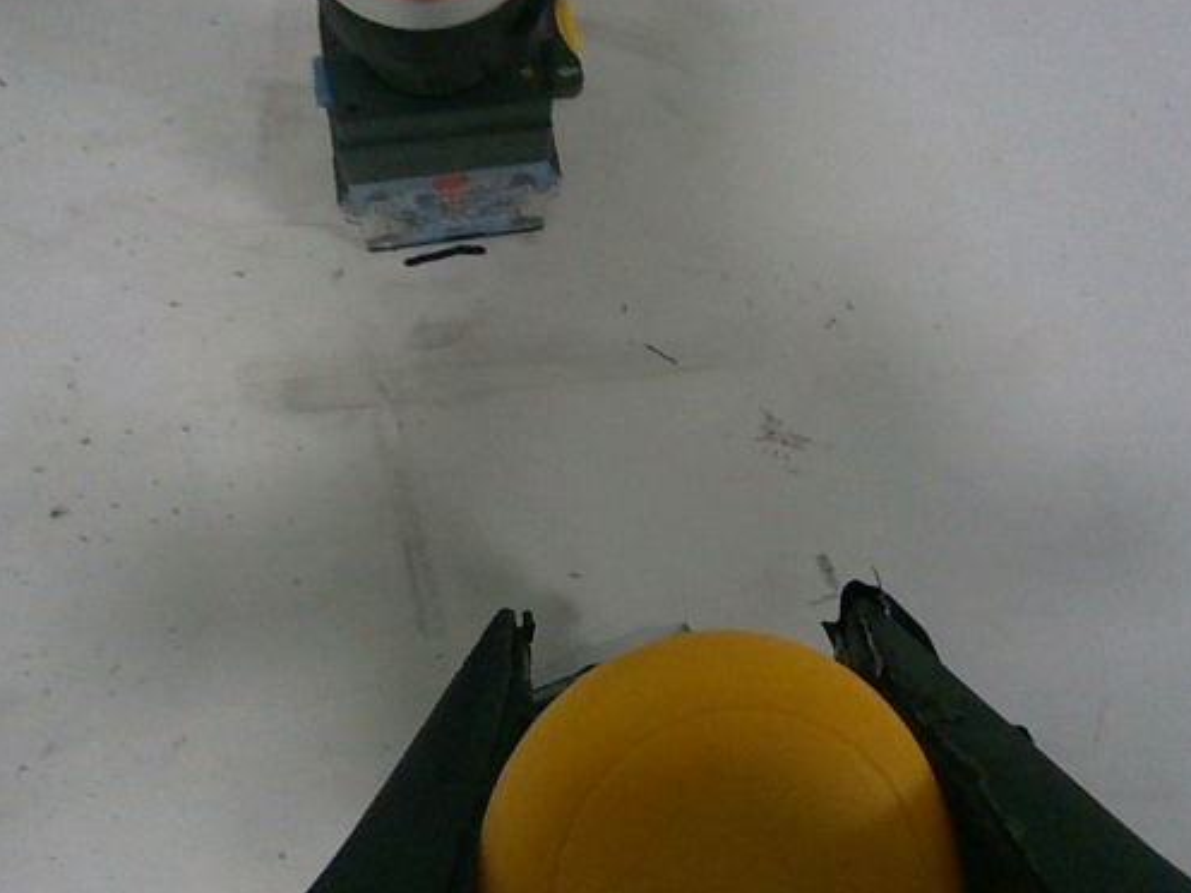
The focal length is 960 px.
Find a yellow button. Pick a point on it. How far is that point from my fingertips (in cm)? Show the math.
Where the fingertips would meet: at (643, 622), depth ~ 10.0 cm
Yellow button: at (719, 805), depth ~ 7.0 cm
Forward = object depth - fingertip depth = 7.0 - 10.0 = -3.0 cm
Right of the fingertips ~ 0.3 cm
Down from the fingertips ~ 0.7 cm
Distance = sqrt(forward**2 + right**2 + down**2) = sqrt((-3.0)**2 + 0.3**2 + 0.7**2) = 3.1 cm
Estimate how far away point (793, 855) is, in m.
0.069
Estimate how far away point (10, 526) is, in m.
0.153
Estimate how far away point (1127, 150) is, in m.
0.190
